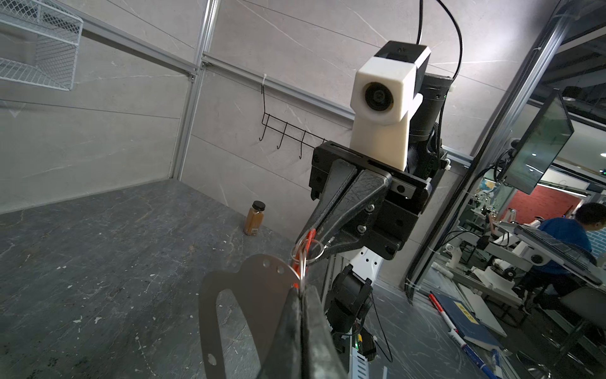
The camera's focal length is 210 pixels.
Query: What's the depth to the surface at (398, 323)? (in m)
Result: 0.607
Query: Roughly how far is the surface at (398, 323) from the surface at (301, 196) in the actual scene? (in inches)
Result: 18.9
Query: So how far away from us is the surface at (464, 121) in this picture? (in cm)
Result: 65.8
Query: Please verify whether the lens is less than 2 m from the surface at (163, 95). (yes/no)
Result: Yes.
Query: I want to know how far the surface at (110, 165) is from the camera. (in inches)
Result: 26.1
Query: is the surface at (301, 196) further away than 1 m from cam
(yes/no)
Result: No.
